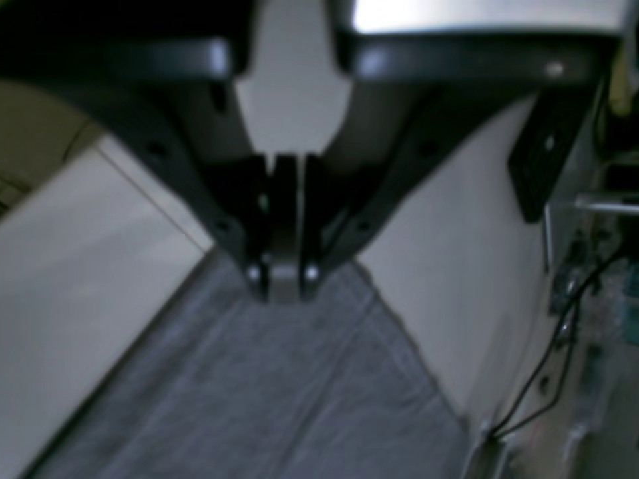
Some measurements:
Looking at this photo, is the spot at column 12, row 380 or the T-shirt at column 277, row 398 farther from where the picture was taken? In this photo, of the spot at column 12, row 380 and the T-shirt at column 277, row 398, the more distant one is the T-shirt at column 277, row 398.
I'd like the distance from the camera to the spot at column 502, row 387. The estimated depth of the spot at column 502, row 387 from the camera is 60.0 centimeters.
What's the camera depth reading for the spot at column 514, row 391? The depth of the spot at column 514, row 391 is 64.1 centimeters.
